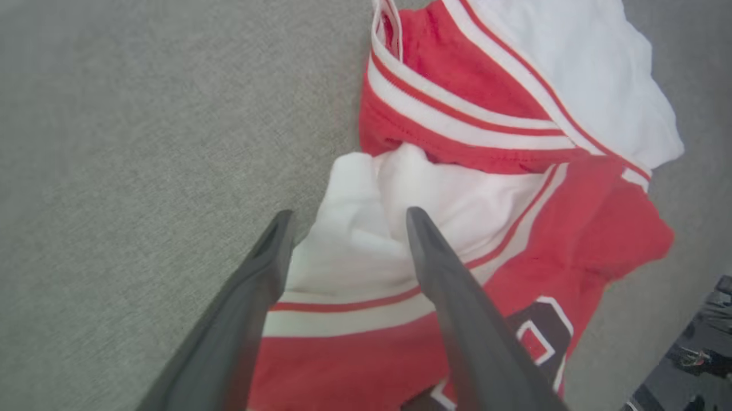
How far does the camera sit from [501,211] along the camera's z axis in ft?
0.42

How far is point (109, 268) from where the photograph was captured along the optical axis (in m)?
0.14

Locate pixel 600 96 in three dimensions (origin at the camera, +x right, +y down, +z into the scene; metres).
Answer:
(0.152, -0.065, 0.174)

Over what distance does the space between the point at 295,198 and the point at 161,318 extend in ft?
0.29

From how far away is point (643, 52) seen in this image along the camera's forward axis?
0.18 m

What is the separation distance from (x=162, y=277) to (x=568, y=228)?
7.44 inches

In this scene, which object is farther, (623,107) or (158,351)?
(623,107)

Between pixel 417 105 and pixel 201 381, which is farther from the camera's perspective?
pixel 417 105

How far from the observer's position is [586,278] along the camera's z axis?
5.34 inches

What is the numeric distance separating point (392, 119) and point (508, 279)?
0.08 meters

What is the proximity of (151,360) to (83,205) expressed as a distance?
9.2cm

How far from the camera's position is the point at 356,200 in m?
0.10

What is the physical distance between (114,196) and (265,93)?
0.10 metres

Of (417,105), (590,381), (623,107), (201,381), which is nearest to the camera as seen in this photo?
(201,381)

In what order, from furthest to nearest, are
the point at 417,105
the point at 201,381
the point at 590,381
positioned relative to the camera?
the point at 590,381
the point at 417,105
the point at 201,381

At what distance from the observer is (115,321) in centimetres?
13.4

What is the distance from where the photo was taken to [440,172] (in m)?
0.13

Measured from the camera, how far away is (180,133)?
0.16 m

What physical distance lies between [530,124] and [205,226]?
6.74 inches

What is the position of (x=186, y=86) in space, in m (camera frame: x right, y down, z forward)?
(-0.106, -0.066, 0.165)

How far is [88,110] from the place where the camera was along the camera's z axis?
16.2 centimetres

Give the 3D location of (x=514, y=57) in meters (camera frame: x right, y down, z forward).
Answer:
(0.089, -0.083, 0.163)

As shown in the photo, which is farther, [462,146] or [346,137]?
[346,137]
